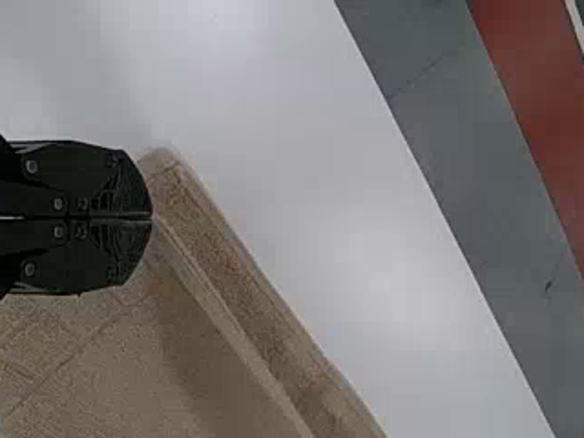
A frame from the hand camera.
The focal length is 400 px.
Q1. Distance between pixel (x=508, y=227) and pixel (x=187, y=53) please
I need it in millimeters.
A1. 1926

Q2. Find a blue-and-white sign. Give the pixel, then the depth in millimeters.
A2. No blue-and-white sign visible

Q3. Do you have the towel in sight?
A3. Yes

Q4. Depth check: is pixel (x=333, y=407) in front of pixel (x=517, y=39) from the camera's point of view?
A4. Yes

